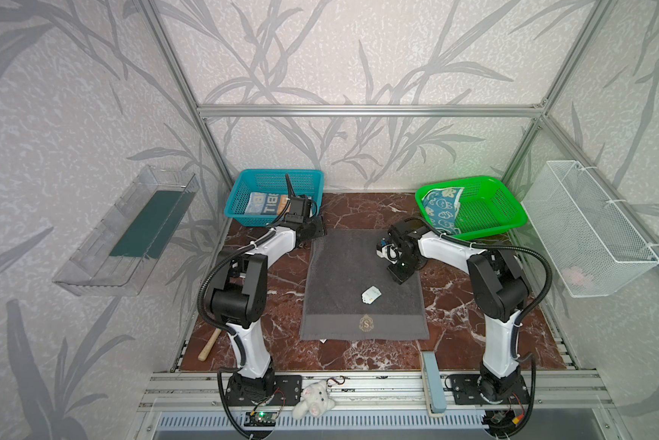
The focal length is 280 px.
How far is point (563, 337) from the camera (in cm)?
89.0
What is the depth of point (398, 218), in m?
1.150
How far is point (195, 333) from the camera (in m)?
0.860
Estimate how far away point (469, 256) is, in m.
0.567
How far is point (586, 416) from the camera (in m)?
0.722
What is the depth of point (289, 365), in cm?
79.9
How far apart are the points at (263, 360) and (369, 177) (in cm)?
82.5
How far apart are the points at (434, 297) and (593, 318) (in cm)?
43.8
